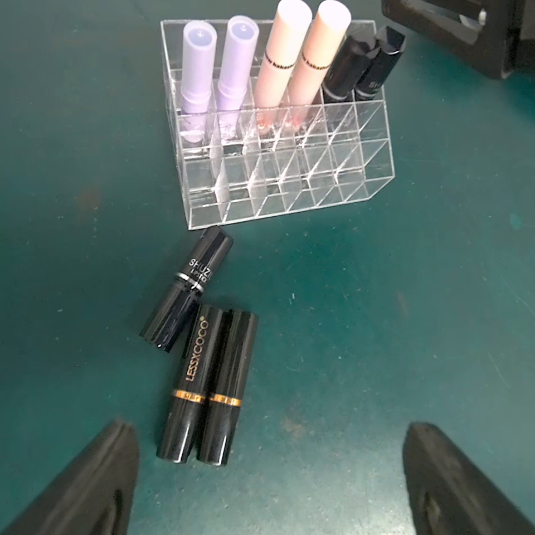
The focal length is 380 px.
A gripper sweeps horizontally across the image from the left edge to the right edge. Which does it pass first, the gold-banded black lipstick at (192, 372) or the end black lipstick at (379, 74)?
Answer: the gold-banded black lipstick
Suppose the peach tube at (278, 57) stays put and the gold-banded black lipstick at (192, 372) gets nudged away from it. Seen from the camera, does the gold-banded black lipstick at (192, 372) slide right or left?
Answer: left
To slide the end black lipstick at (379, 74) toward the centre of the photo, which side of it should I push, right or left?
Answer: right
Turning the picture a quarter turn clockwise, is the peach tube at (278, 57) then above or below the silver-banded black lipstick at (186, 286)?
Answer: below
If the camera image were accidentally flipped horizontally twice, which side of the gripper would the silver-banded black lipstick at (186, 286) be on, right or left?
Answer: left
